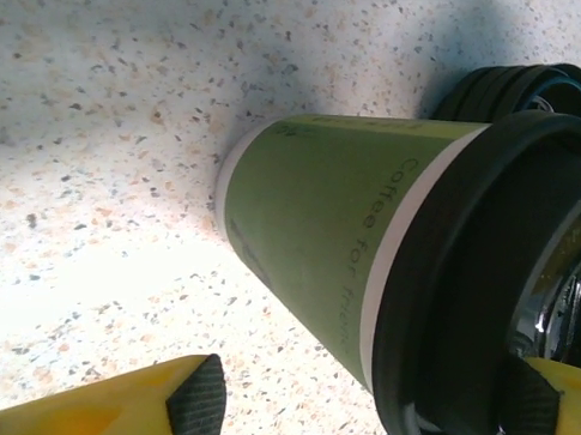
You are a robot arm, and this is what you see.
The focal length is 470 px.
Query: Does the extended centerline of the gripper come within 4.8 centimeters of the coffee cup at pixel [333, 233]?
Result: yes
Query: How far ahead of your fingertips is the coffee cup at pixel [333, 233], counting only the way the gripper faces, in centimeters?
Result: 2.2
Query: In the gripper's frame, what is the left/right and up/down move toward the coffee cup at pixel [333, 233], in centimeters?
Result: 0.7 left, 2.1 up
